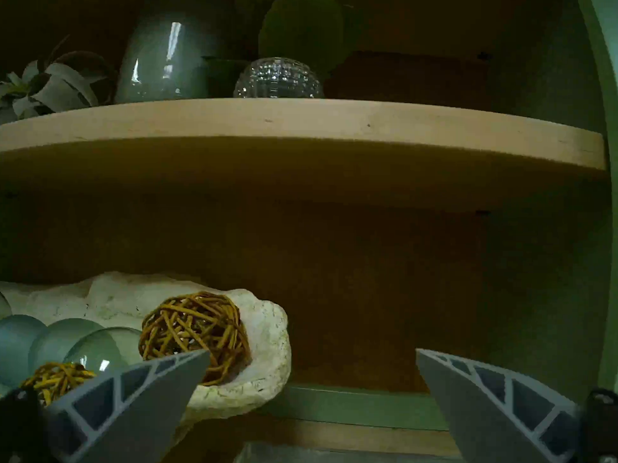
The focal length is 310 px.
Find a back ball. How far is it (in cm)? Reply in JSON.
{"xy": [194, 331], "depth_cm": 21.9}
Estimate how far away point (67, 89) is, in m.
0.28
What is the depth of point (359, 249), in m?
0.47
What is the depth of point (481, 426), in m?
0.07
